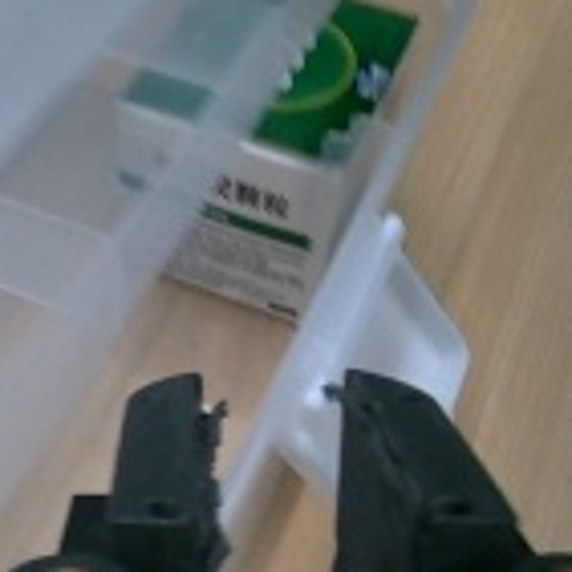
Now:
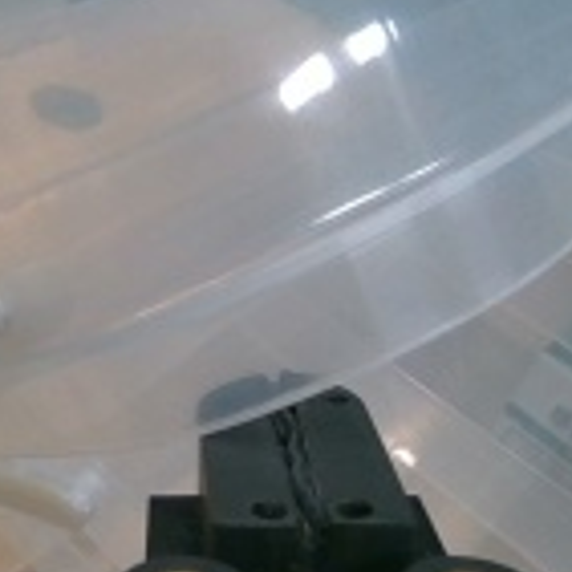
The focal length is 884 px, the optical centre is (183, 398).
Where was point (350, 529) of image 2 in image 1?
on the gripper
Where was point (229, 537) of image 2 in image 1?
on the gripper
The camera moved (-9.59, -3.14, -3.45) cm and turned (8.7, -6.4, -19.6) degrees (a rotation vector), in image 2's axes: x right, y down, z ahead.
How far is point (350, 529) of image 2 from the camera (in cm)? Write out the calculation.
Match in image 1: it moves with the camera, so can't triangulate
Depth by eye ≈ 8.0 cm
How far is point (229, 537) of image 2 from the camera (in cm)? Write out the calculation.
Match in image 1: it moves with the camera, so can't triangulate
Depth by eye ≈ 8.1 cm
